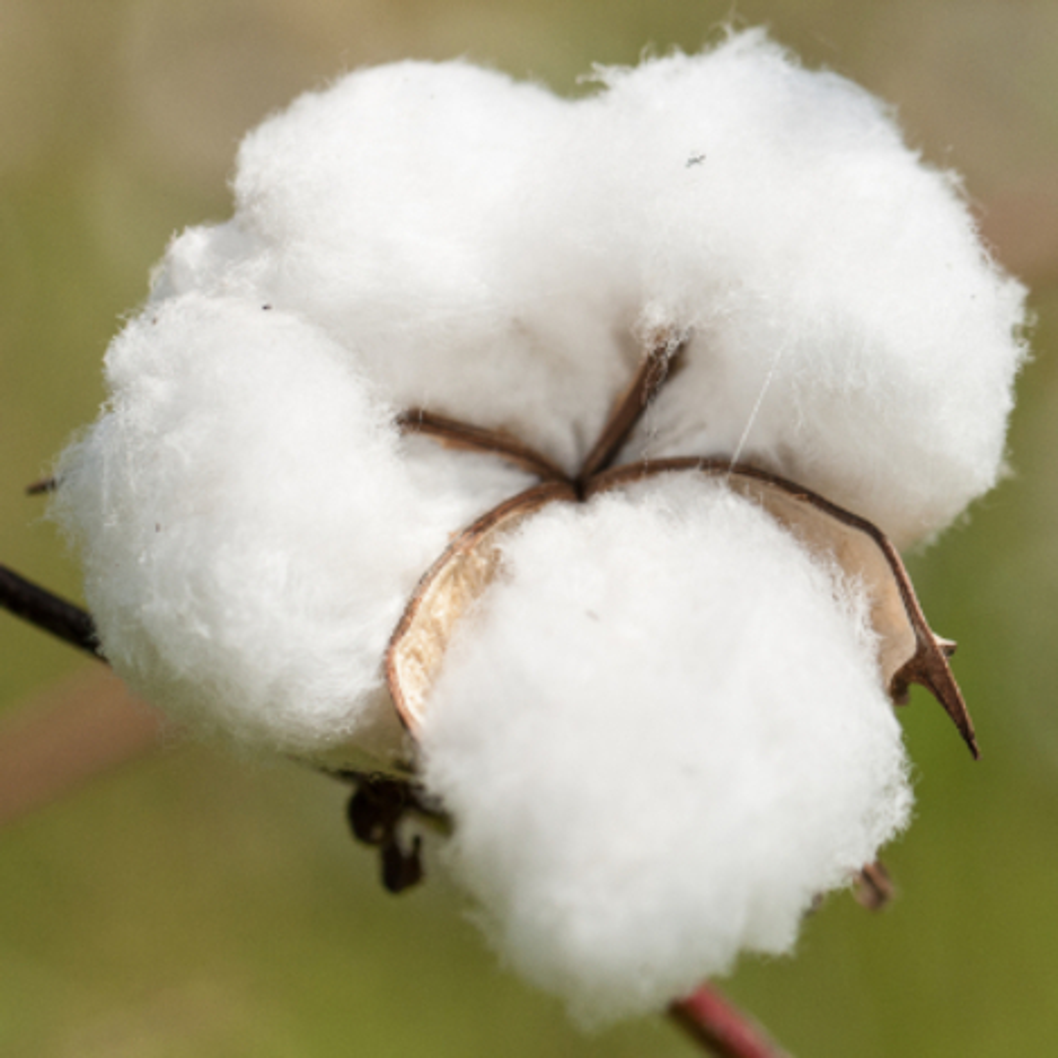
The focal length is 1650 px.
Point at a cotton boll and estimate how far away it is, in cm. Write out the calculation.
Pixel: (657, 743)
Edges: (594, 1018), (720, 486)
Size in the image = √((720 - 594)² + (1018 - 486)²) = 547 px
Real size ≈ 4.0 cm
Distance = focal length · real size / size in the image = 1650 · 4.0 / 547 = 12.1 cm
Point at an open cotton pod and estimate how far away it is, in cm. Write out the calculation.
Pixel: (562, 486)
Edges: (346, 80), (792, 939)
Size in the image = √((792 - 346)² + (939 - 80)²) = 968 px
Real size ≈ 7.7 cm
Distance = focal length · real size / size in the image = 1650 · 7.7 / 968 = 13.1 cm
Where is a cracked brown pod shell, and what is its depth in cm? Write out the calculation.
Pixel: (747, 481)
Edges: (422, 580), (910, 585)
Size in the image = √((910 - 422)² + (585 - 580)²) = 488 px
Real size ≈ 3.9 cm
Distance = focal length · real size / size in the image = 1650 · 3.9 / 488 = 13.2 cm
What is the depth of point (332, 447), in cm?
12.8
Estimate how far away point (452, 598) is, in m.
0.131
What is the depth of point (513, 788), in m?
0.119
